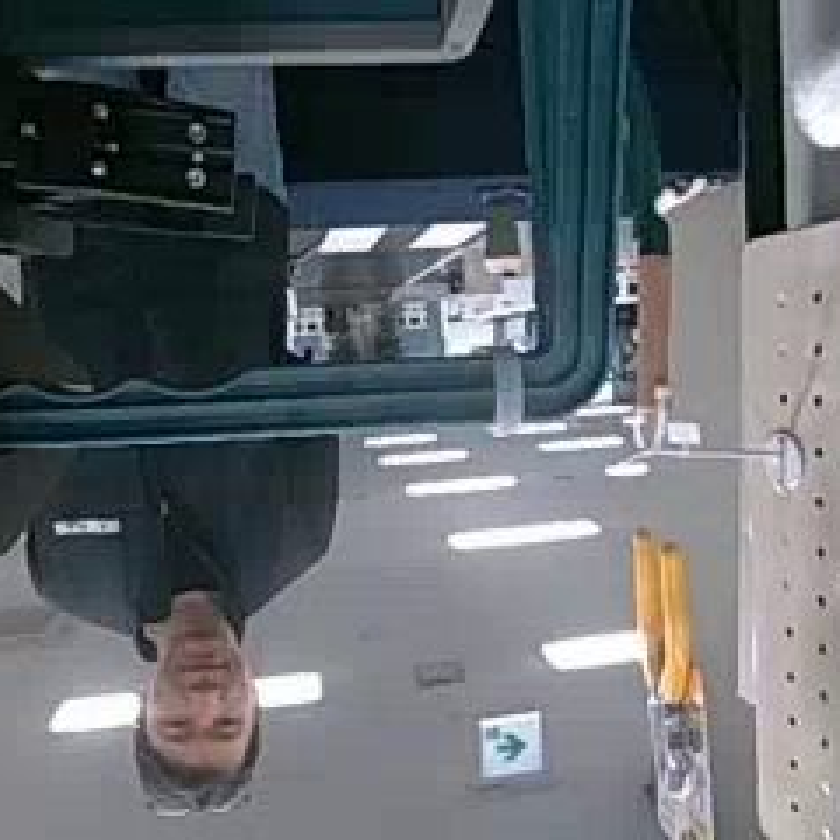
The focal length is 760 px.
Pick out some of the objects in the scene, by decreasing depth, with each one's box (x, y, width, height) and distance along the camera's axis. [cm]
1. ceiling light: [406, 476, 112, 21]; 468.2 cm
2. ceiling light: [448, 522, 154, 31]; 432.3 cm
3. ceiling light: [542, 630, 102, 42]; 366.6 cm
4. ceiling light: [49, 693, 95, 42]; 350.1 cm
5. ceiling light: [256, 672, 66, 38]; 349.6 cm
6. metal pegboard hook: [616, 399, 192, 98]; 45.0 cm

